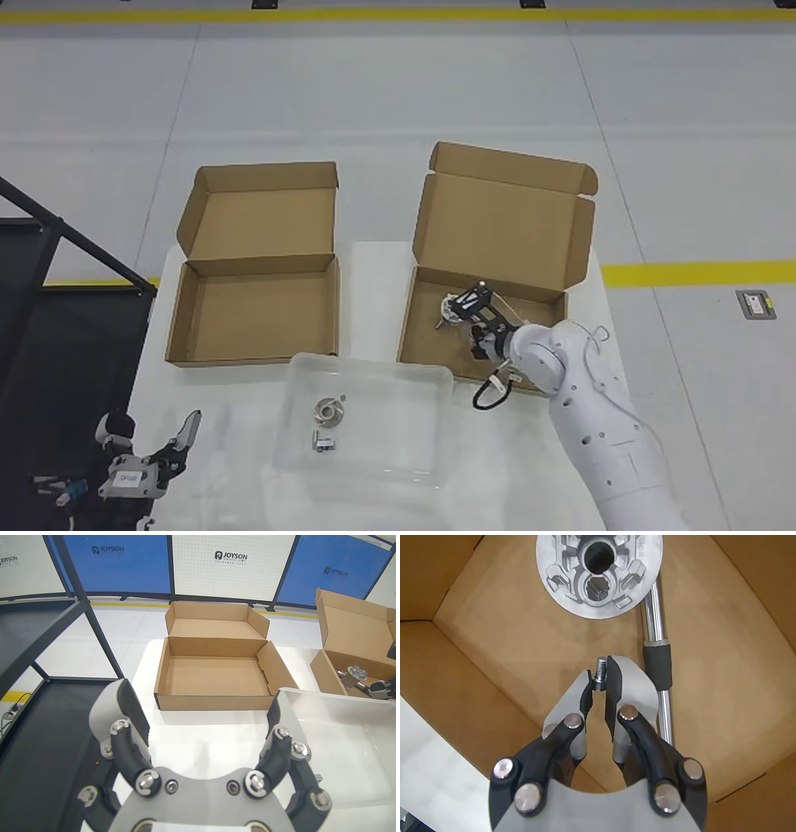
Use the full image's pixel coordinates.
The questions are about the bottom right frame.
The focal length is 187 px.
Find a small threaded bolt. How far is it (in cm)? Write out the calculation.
Location: (598, 675)
Edges: (598, 691), (601, 656)
Size in the image = sqrt((601 - 598)**2 + (691 - 656)**2) = 35 px
Physical size ~ 2.2 cm
Depth = focal length * physical size / size in the image = 187 * 2.2 / 35 = 11.8 cm
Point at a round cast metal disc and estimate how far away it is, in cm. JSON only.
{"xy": [600, 559], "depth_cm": 9.1}
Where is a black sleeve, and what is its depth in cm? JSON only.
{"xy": [658, 654], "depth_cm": 13.1}
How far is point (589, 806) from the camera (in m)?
0.06
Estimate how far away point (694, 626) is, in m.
0.14
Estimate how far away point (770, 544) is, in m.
0.09
